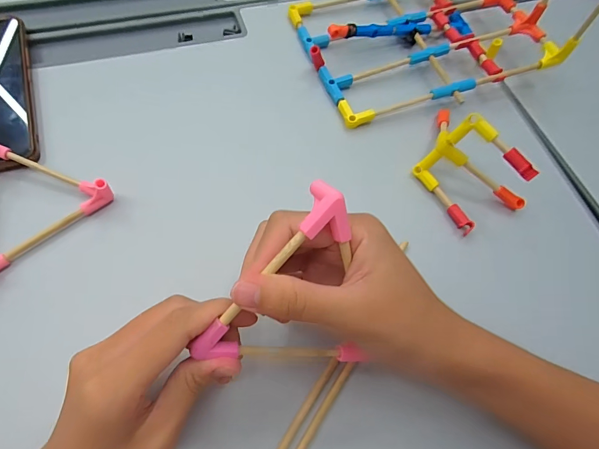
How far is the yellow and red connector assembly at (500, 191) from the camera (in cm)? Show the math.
Opposite edges: (436, 118), (524, 207)
True size ≈ 10.0 cm
Size in pixels = √((524 − 436)² + (207 − 118)²) = 125 px
Focal length ≈ 360 px
Depth = focal length × true size / size in pixels = 360 × 10.0 / 125 = 28.8 cm
